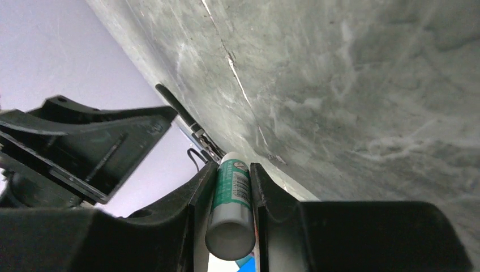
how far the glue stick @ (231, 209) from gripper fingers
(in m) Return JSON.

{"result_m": 0.053}

